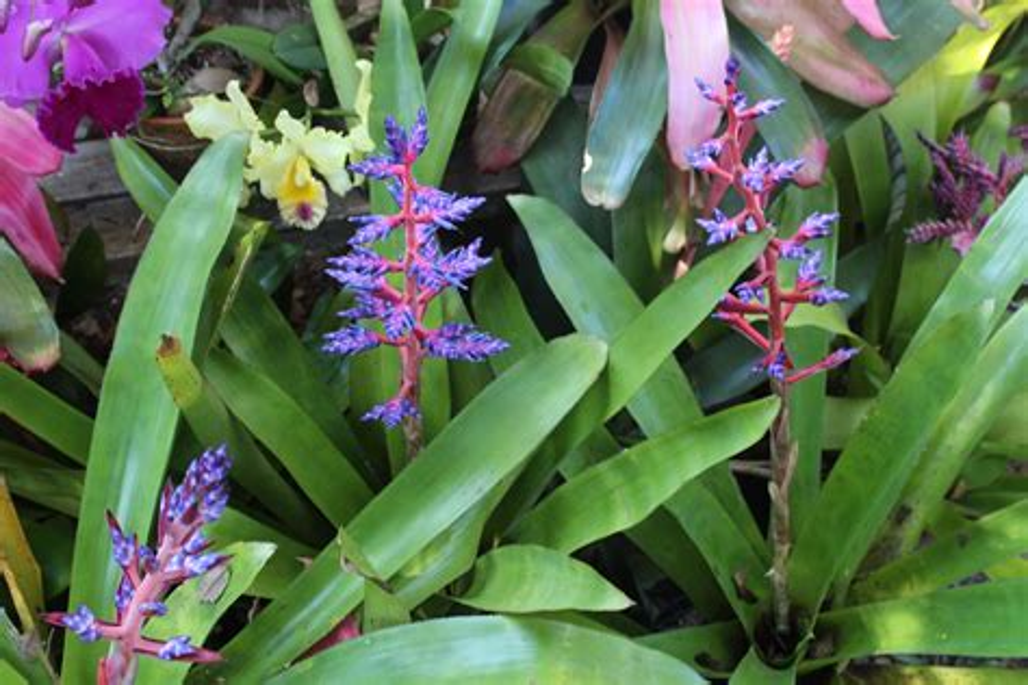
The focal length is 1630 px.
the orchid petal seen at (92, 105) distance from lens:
44.4 inches
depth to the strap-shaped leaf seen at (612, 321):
45.7 inches
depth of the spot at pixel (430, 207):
37.9 inches
